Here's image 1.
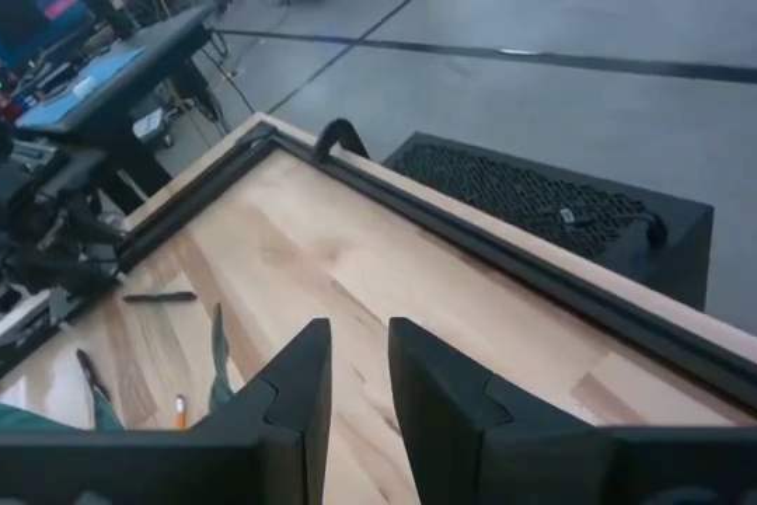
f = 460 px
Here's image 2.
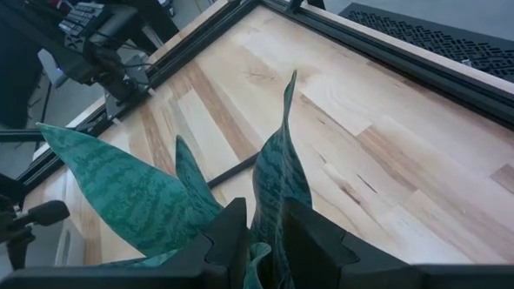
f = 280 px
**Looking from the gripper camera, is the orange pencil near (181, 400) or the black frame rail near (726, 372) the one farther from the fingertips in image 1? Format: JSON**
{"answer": "orange pencil"}

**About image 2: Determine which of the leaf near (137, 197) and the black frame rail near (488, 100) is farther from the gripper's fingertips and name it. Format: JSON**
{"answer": "black frame rail"}

